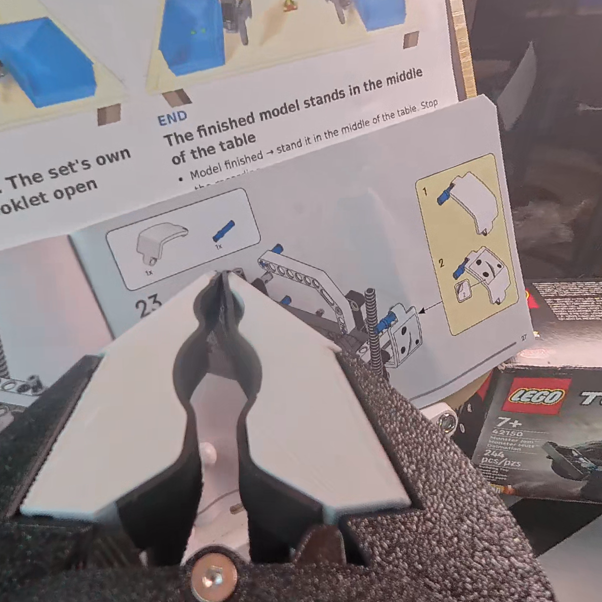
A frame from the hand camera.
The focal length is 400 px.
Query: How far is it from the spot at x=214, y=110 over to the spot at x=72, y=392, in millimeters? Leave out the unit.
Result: 113
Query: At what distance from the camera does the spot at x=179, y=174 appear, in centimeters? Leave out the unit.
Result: 14.1
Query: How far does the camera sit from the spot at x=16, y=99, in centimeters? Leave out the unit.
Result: 11.4
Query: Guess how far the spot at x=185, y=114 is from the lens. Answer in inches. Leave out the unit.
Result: 5.5
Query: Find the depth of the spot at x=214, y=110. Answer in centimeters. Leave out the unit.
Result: 14.5
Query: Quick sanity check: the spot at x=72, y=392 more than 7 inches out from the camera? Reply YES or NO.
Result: NO
